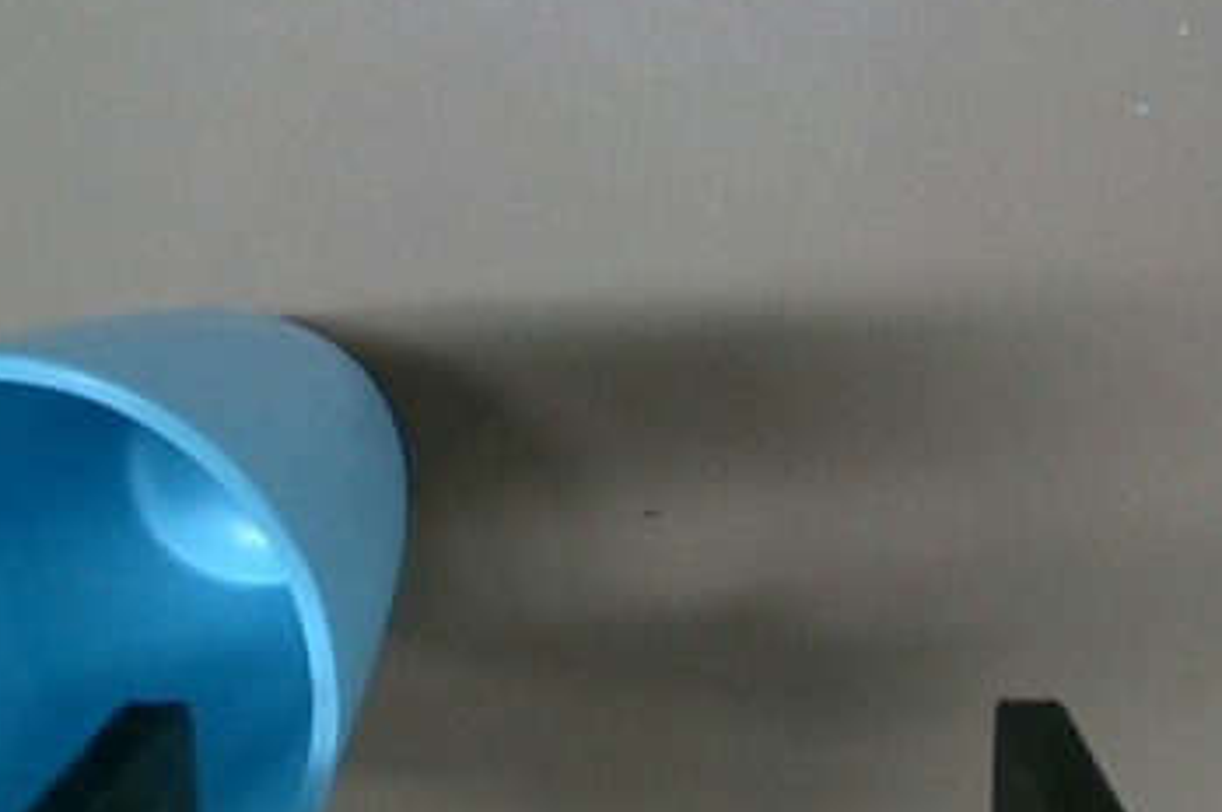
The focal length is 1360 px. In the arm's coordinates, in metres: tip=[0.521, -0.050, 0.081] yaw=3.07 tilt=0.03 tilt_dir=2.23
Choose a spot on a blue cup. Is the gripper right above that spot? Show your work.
Blue cup: at (5, 677)
Where the gripper would land: (619, 499)
Error right in the image ≈ -0.094 m
Error up in the image ≈ -0.012 m
Image right, in the arm's axes = (cos(yaw), sin(yaw)) = (cos(3.07), sin(3.07)) = (-0.997, 0.072)
Image up, in the arm's axes = (-sin(yaw), cos(yaw)) = (-0.072, -0.997)
Move = error right · image right + error up · image up = -0.094 · (-0.997, 0.072) + (-0.012) · (-0.072, -0.997) = (0.095, 0.005) m
Goal = tip + move = (0.521, -0.050) + (0.095, 0.005) = (0.616, -0.045) m
Length of the move = √(0.095² + 0.005²) = 0.095 m
Lined up (within 0.02 m)? 0.095 ≥ 0.02, so no
